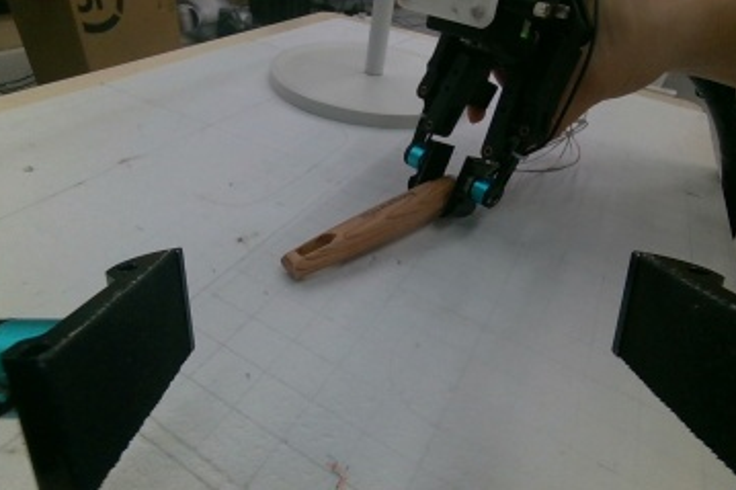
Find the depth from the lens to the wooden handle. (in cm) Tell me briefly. Looks like 25.9 cm.
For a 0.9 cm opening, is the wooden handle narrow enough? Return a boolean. False
